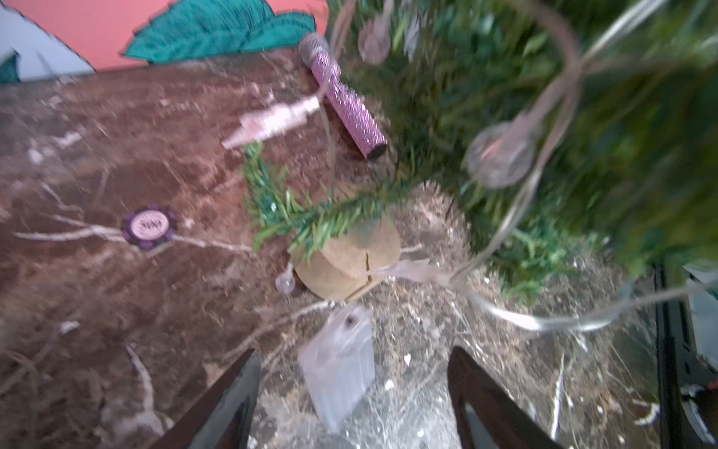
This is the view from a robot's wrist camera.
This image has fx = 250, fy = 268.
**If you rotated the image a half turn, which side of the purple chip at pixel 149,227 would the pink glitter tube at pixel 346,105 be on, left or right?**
Left.

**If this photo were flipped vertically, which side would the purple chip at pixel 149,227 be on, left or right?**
Left.

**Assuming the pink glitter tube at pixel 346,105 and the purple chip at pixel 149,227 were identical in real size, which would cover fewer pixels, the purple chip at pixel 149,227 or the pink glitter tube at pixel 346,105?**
The pink glitter tube.

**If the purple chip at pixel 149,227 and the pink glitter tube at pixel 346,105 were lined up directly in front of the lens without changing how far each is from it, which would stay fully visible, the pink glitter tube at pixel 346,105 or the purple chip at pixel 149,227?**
The purple chip.

